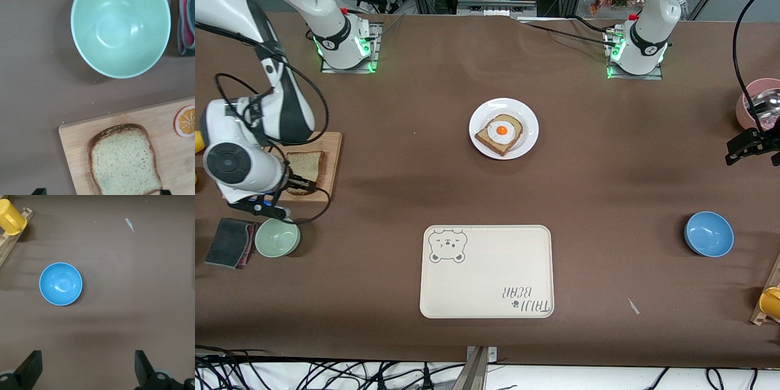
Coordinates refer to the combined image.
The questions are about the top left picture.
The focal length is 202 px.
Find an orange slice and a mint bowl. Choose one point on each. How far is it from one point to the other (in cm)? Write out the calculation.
Orange slice: at (189, 122), depth: about 34.4 cm
Mint bowl: at (121, 32), depth: about 27.6 cm
Offset across the image: about 17.0 cm
Depth offset = 34.4 - 27.6 = 6.8 cm
Total distance = sqrt(offset across the image^2 + depth offset^2) = sqrt(17.0^2 + 6.8^2) = 18.3 cm
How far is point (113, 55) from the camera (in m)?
0.28
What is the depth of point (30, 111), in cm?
29.5
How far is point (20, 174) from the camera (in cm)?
32.4
